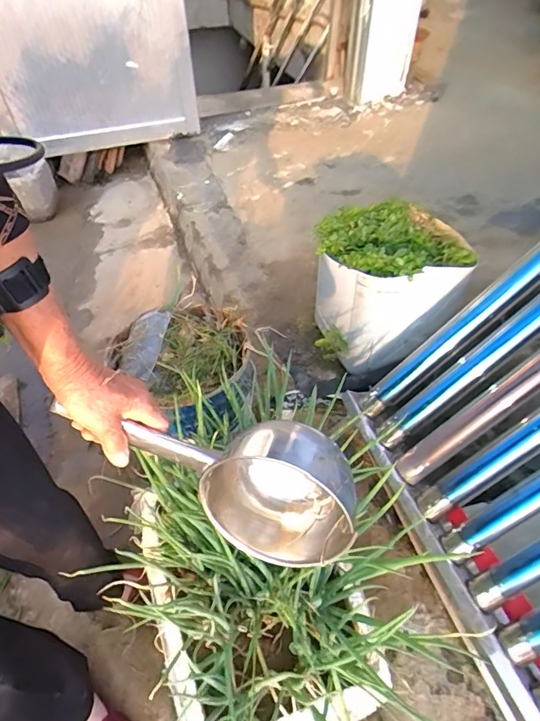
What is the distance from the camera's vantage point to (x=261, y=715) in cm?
65.9

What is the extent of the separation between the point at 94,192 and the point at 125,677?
5.476 ft

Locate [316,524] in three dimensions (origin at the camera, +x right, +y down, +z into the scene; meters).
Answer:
(0.058, 0.202, 0.572)

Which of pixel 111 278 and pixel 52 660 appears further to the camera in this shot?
pixel 111 278

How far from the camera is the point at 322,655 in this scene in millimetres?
644

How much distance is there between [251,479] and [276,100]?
88.53 inches

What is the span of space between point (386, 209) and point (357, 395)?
443 mm

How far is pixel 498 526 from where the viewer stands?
79.1cm

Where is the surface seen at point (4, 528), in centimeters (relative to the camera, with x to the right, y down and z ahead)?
(-29.6, 18.6, 51.6)

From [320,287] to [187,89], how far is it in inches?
41.24

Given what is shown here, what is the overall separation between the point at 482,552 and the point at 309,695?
0.37 metres

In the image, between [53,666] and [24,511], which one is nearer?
[24,511]

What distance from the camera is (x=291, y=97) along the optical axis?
7.396ft

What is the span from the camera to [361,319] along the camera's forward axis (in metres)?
1.01

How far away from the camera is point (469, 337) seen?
0.92 metres

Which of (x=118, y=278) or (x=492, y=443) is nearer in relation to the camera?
(x=492, y=443)

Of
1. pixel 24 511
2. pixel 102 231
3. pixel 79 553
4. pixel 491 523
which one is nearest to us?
pixel 24 511

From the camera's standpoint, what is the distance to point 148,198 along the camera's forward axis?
1.82 metres

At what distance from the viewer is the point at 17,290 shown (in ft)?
1.24

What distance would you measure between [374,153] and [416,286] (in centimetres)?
139.3

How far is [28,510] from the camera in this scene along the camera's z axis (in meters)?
0.53

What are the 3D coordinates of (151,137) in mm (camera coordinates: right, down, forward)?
(-460, -867, 1802)

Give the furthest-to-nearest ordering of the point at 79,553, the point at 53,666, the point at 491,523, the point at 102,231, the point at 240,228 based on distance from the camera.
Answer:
the point at 102,231 → the point at 240,228 → the point at 491,523 → the point at 53,666 → the point at 79,553
